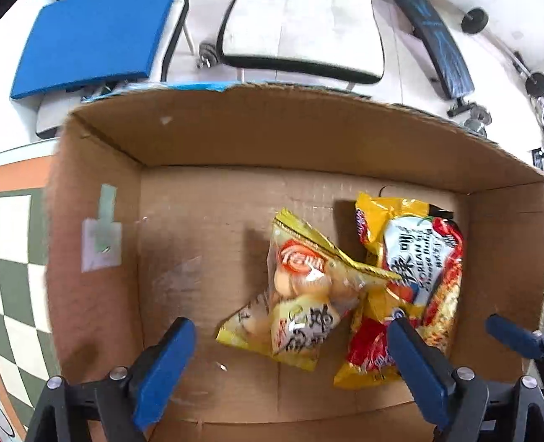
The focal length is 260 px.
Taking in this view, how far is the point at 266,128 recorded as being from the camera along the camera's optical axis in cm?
14.8

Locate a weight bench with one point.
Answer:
(435, 33)

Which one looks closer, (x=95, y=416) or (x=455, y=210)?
(x=95, y=416)

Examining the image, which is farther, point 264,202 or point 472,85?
point 472,85

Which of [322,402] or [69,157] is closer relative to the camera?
[69,157]

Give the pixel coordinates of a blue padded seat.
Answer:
(95, 33)

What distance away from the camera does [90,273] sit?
13.8cm

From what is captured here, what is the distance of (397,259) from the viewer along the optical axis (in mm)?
171

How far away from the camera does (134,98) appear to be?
0.107 metres

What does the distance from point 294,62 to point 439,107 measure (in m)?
1.143

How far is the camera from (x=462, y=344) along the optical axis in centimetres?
20.7

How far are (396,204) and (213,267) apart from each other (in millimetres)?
155

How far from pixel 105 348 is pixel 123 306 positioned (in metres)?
0.041

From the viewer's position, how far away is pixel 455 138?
126 millimetres

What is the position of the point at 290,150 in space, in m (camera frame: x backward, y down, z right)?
(-0.179, -0.050, 0.013)

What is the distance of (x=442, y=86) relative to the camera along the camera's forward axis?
3.612ft

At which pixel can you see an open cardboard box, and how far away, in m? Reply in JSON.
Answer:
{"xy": [246, 142], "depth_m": 0.168}

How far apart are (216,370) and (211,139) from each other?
19.4 centimetres

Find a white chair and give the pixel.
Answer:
[301,16]

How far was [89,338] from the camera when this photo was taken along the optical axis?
5.02 inches

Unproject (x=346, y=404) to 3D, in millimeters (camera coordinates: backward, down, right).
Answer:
(-213, 190, 77)
